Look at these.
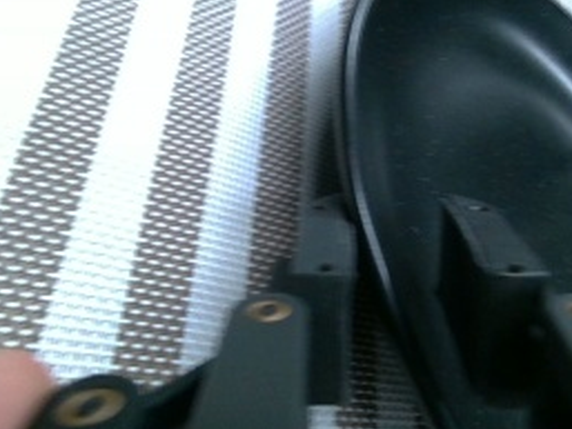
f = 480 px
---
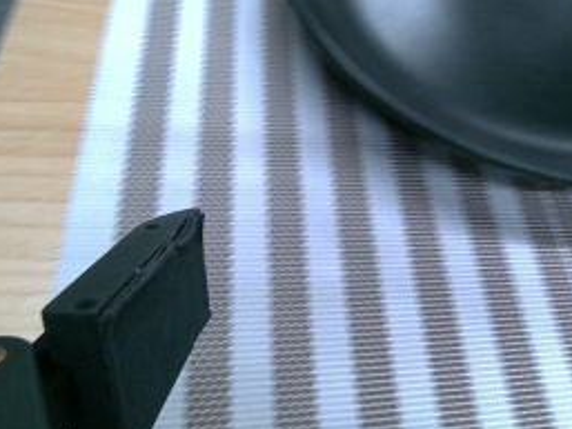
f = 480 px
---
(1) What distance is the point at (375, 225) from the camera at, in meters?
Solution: 0.16
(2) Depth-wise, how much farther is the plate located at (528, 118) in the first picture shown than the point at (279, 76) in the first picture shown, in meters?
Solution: 0.05
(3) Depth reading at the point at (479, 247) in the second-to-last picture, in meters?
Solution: 0.08
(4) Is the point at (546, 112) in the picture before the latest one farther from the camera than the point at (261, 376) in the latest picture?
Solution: yes
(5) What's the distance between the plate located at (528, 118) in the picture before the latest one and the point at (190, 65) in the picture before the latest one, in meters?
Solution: 0.14
